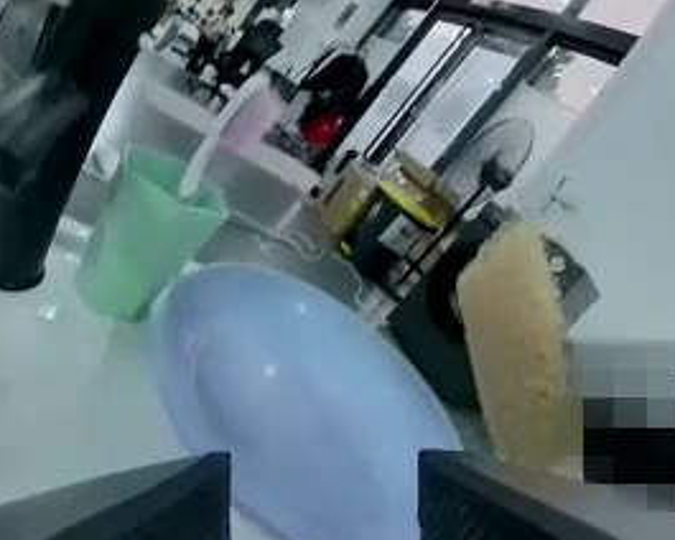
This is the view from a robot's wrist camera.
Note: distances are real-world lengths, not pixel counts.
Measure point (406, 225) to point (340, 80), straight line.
About 7 ft.

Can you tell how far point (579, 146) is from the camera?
About 7 ft.

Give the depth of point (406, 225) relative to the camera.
About 8 ft.

